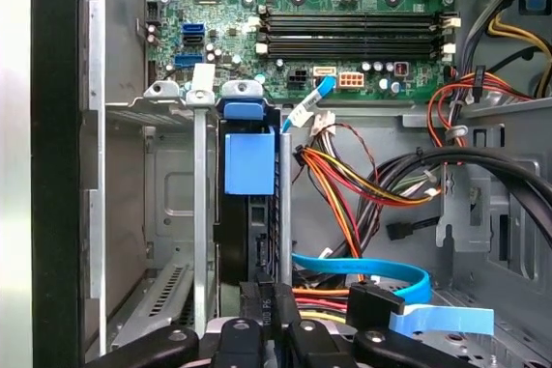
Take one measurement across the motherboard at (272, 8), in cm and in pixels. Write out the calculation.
Actual span ≈ 24.1 cm
Edge pixels: (147, 8), (453, 8)
Apparent span = 453 - 147 = 306 px
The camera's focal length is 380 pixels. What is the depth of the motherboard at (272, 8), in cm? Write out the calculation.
Distance = focal length · actual span / apparent span = 380 · 24.1 / 306 = 29.9 cm
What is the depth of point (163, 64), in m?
0.300
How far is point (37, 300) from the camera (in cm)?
14.7
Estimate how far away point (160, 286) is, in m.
0.257
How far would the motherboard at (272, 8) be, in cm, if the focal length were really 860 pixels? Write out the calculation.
Distance = focal length · actual span / apparent span = 860 · 24.1 / 306 = 67.7 cm
